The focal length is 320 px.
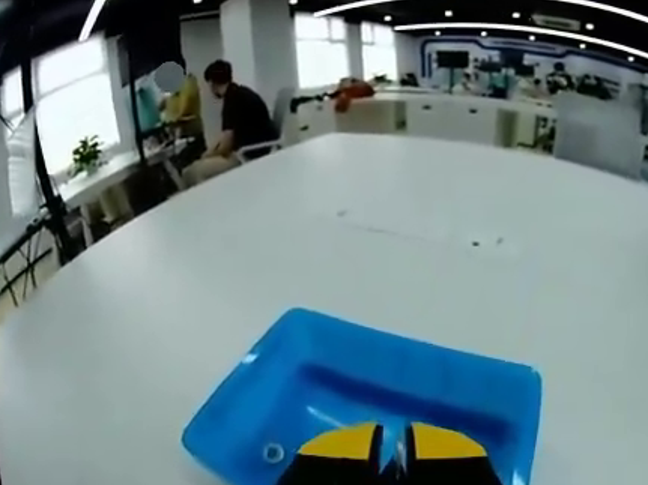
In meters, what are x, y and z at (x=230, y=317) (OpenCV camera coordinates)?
(-0.094, 0.072, 0.300)

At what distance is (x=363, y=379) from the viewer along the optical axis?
0.204 meters

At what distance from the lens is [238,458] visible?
15.3 cm

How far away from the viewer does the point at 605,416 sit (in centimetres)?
12.9

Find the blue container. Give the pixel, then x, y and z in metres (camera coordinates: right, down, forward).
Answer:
(358,389), at (0.021, 0.102, 0.203)

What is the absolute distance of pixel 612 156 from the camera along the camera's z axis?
91.4 cm

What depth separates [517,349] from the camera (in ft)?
0.678

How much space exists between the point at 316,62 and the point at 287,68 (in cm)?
148.4

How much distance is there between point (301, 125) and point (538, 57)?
432.3 centimetres

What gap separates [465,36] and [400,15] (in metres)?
1.345

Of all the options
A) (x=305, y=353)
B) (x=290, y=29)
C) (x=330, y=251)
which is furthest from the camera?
(x=290, y=29)

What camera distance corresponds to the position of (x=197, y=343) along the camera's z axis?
27.6 cm

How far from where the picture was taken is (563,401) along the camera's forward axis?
6.07 inches

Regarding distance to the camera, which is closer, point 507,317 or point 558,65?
point 507,317

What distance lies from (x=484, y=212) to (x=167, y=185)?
93.23 inches

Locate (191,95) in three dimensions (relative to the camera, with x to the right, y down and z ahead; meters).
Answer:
(-1.099, -1.163, 2.186)

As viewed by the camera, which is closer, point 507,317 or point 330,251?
point 507,317

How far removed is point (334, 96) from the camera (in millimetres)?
3075
